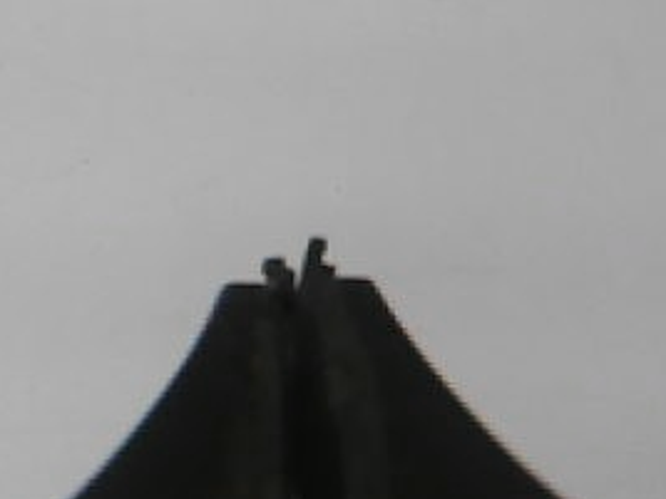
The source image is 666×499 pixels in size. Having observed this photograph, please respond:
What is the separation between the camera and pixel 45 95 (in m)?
0.442

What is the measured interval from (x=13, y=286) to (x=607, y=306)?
192 mm

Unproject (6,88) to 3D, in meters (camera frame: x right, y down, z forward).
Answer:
(-0.121, -0.059, 0.443)

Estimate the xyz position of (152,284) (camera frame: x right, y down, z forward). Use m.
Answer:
(-0.058, 0.011, 0.397)

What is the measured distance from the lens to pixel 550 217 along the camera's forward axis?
1.401 feet

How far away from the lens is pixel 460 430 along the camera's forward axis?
0.305 ft

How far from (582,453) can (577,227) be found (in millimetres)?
85

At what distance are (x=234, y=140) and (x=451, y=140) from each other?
0.079 metres

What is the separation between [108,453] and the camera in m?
0.364

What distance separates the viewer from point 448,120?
45.2 centimetres

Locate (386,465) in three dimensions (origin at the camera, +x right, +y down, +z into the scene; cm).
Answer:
(0.4, 1.5, 8.6)

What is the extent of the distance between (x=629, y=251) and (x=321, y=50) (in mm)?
138

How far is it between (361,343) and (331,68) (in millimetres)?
364

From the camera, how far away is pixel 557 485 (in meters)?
0.372

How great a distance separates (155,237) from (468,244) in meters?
0.105

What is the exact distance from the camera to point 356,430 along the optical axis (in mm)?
91

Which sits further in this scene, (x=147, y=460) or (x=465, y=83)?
(x=465, y=83)

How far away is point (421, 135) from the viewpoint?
44.5cm

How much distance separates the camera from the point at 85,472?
1.190 feet

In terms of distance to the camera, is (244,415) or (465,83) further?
(465,83)
